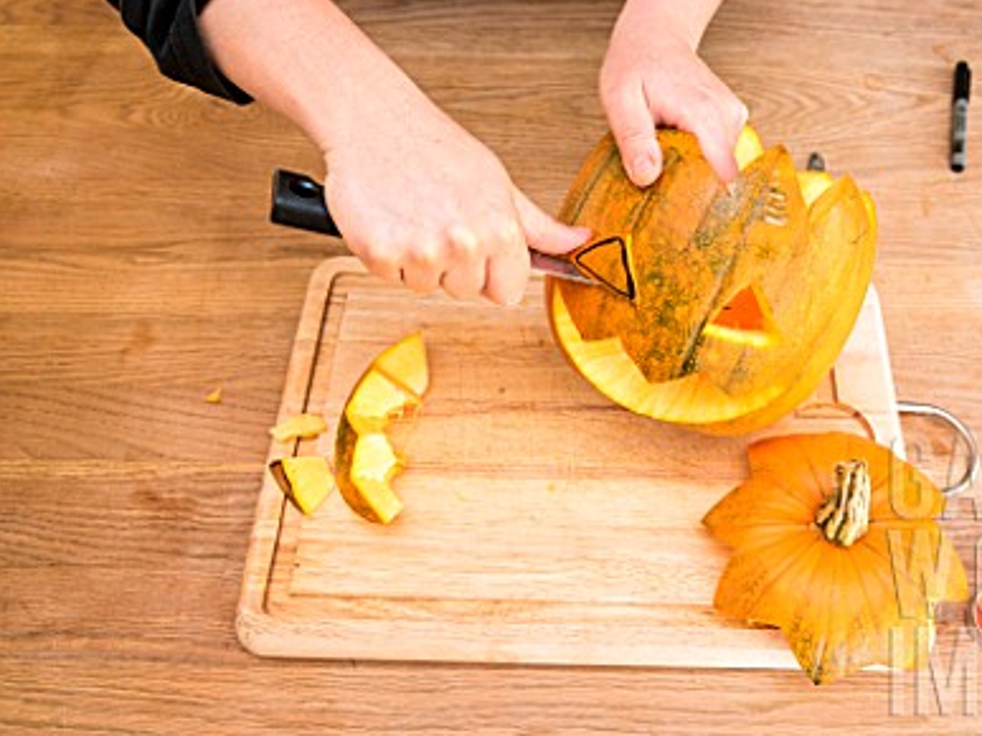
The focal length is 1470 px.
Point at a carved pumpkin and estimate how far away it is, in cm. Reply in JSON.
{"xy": [714, 282], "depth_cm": 87.1}
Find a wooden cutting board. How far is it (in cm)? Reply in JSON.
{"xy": [513, 503], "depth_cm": 95.3}
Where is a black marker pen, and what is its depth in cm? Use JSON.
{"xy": [960, 118], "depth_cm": 115.9}
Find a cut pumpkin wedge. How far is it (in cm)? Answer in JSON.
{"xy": [379, 430], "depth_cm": 96.4}
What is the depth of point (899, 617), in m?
0.87
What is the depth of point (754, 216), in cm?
87.3
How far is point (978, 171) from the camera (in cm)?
114.1
